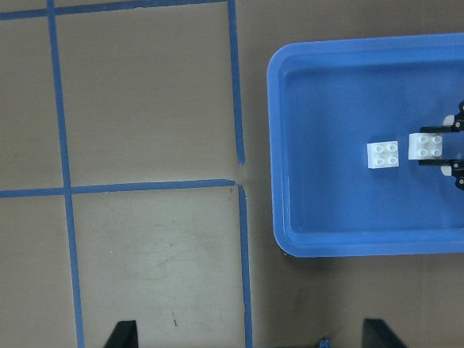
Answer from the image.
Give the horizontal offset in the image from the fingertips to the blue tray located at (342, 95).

right: 14.0cm

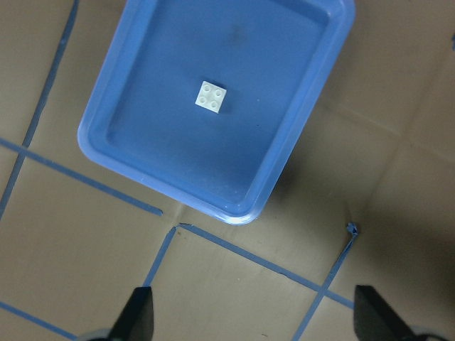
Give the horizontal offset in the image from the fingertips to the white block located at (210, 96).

left: 3.9cm

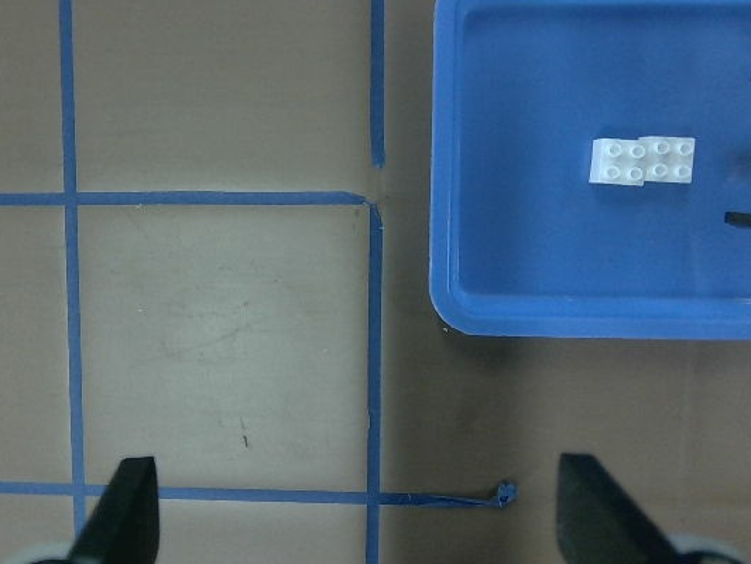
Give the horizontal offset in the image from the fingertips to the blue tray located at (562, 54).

right: 17.3cm

